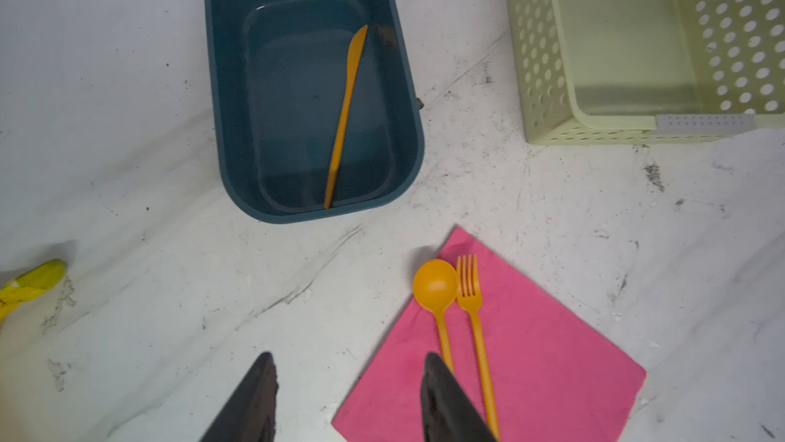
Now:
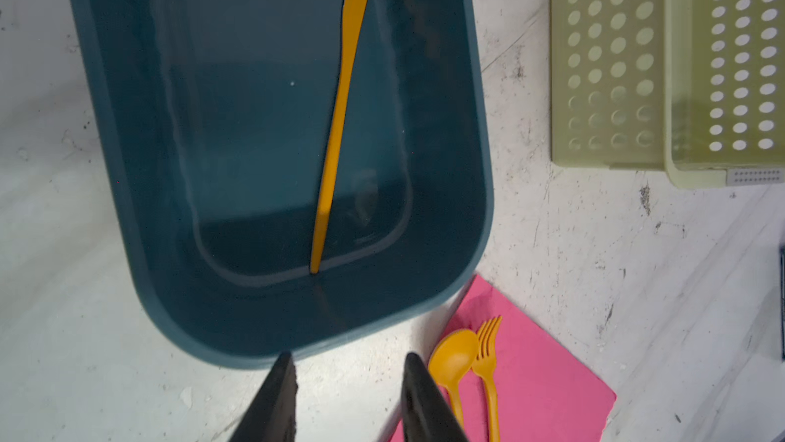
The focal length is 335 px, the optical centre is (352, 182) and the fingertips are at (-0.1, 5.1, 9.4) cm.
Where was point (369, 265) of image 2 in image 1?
[361, 202]
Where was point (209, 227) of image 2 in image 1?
[267, 179]
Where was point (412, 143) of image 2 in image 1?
[393, 127]
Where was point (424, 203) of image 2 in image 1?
[401, 163]
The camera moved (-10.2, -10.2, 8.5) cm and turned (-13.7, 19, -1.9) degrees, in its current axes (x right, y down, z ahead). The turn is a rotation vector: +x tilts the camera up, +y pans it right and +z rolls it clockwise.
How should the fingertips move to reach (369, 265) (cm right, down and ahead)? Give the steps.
Match in image 1: (361, 202)
Lens distortion: small
With the camera's turn undone = (361, 202) rotated by (13.7, -19, 1.9) degrees = (246, 118)
Shift in y = 118 - 265 = -147 px
Pixels from centre = 118 - 182 = -64 px
Depth = (focal length · move down - pixels from centre · move ahead) / shift = (335 · (-10.2) - (-64) · 8.5) / (-147) = (-3417 - (-544)) / (-147) = -2873 / (-147) = 19.5 cm
Right of the camera ≈ 1.0 cm
Down from the camera ≈ 4.5 cm
Offset = (right, down, depth) - fingertips = (1.0, 4.5, 19.5) - (-0.1, 5.1, 9.4) = (1.1, -0.6, 10.1) cm
Is that point where the fingertips would close? no
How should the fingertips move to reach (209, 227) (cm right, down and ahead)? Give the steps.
Match in image 1: (267, 179)
Lens distortion: small
With the camera's turn undone = (267, 179) rotated by (13.7, -19, 1.9) degrees = (128, 84)
Shift in y = 84 - 227 = -143 px
Pixels from centre = 84 - 182 = -98 px
Depth = (focal length · move down - pixels from centre · move ahead) / shift = (335 · (-10.2) - (-98) · 8.5) / (-143) = (-3417 - (-833)) / (-143) = -2584 / (-143) = 18.1 cm
Right of the camera = (x - centre x) · depth / focal length = (209 - 352) · 18.1 / 335 = -7.7 cm
Down from the camera = (y - centre y) · depth / focal length = (227 - 182) · 18.1 / 335 = 2.4 cm
Offset = (right, down, depth) - fingertips = (-7.7, 2.4, 18.1) - (-0.1, 5.1, 9.4) = (-7.6, -2.7, 8.7) cm
Is that point where the fingertips would close? no
